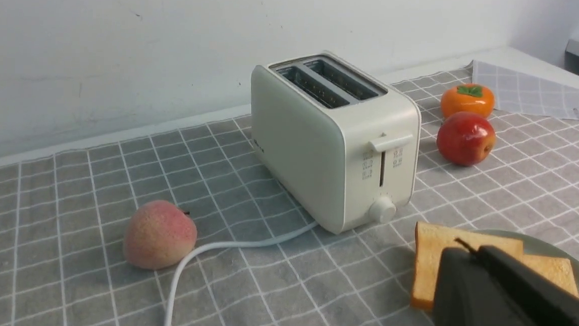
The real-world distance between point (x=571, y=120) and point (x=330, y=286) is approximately 64.4cm.
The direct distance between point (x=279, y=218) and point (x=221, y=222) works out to 7.5cm.
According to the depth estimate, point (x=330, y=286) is 50.3cm from the camera.
